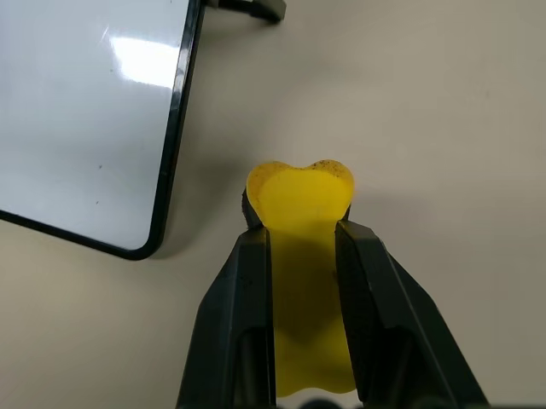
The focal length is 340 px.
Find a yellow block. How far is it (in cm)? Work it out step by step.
Pixel: (300, 204)
Endpoints: (299, 168), (307, 387)
Span in pixels = √((307 - 299)² + (387 - 168)²) = 219 px
True span ≈ 6.0 cm
Distance = focal length · true span / span in pixels = 340 · 6.0 / 219 = 9.3 cm
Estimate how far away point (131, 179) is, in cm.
12.6
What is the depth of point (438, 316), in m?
0.063
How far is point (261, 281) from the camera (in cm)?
6.8
